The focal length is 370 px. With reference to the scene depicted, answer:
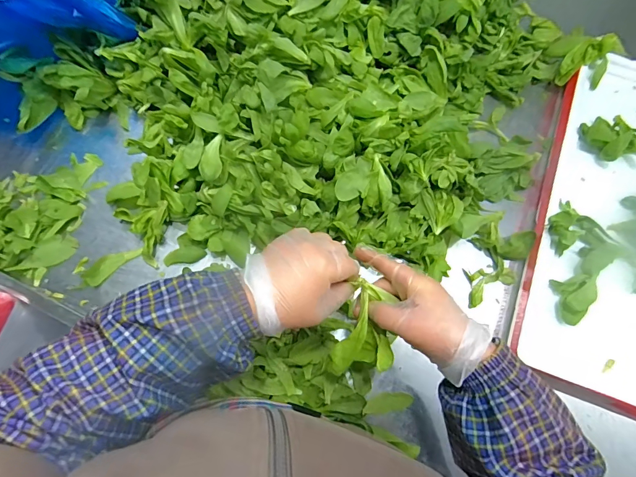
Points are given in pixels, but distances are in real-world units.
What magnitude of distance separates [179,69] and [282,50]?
16.3 centimetres

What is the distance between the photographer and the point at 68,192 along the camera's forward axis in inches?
21.46

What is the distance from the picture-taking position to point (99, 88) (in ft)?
1.874

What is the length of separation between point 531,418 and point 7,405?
0.395 m

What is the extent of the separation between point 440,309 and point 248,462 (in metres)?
0.202

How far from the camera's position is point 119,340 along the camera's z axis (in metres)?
0.279

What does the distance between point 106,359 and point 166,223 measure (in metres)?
0.283

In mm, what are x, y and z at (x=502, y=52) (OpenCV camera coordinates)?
(323, -325, 644)

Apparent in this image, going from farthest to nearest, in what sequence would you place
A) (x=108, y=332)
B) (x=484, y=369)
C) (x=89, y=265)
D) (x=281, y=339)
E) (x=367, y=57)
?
(x=367, y=57), (x=89, y=265), (x=281, y=339), (x=484, y=369), (x=108, y=332)

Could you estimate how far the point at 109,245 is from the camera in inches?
21.27

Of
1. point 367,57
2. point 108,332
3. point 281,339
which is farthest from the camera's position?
point 367,57

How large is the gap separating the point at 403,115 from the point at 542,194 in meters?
0.251

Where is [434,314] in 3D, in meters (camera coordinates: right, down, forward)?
(0.105, 0.069, 0.333)

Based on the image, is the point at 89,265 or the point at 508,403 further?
the point at 89,265

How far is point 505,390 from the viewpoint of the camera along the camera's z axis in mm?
302

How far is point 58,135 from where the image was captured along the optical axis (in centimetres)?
61.1

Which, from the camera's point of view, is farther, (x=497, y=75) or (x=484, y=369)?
(x=497, y=75)

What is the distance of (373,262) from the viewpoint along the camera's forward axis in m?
0.383

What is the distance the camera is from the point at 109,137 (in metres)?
0.597

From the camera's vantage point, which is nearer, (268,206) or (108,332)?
(108,332)

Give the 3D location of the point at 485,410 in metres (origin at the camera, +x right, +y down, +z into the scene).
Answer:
(0.141, 0.144, 0.308)

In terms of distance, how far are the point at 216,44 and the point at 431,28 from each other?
335mm

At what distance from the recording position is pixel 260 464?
219mm
